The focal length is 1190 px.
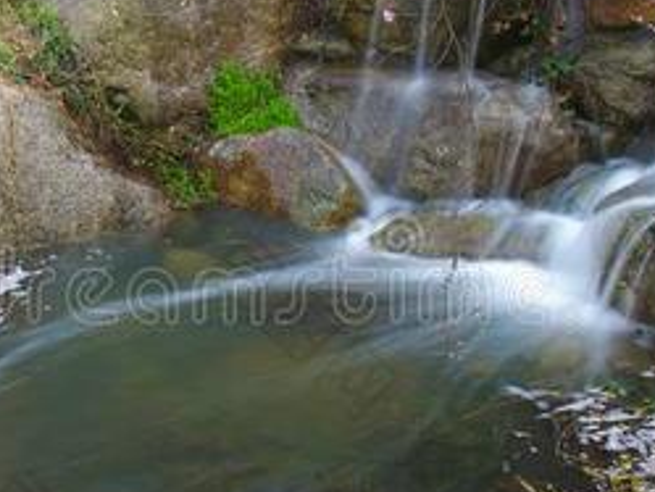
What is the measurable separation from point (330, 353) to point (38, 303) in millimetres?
1637

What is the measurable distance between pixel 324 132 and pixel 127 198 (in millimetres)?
1381

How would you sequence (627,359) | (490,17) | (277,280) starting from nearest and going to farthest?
(627,359) < (277,280) < (490,17)

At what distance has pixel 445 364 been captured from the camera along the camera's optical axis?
17.6 feet

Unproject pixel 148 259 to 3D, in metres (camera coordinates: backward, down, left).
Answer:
(-6.68, 0.08, 1.01)

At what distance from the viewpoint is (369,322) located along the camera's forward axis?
232 inches

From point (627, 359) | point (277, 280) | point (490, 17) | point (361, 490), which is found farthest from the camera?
point (490, 17)

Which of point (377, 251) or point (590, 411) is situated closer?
point (590, 411)

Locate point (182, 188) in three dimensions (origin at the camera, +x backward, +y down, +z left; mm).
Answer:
(-7385, -359, 904)

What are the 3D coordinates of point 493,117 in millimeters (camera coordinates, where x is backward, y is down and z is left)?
(-7301, -780, -1002)

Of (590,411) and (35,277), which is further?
(35,277)

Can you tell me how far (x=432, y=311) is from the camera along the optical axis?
5.96m

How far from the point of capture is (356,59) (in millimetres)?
7846

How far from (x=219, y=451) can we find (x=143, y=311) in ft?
5.16

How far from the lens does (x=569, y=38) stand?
297 inches

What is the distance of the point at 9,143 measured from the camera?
6811 mm

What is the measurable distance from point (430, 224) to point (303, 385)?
6.49 feet

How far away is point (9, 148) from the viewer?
6802mm

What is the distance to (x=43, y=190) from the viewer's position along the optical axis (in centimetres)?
691

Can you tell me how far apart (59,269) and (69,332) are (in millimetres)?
825

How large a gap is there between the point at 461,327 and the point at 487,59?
2578 millimetres

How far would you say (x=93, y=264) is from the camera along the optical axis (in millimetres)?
6612

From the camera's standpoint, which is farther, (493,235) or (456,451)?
(493,235)
